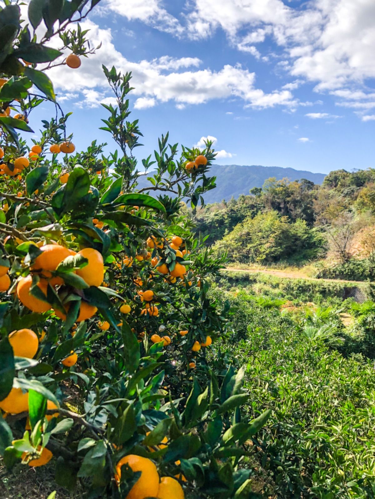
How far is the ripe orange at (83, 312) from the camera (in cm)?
41.4
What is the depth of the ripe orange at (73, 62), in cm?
124.3
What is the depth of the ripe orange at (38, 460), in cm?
51.1
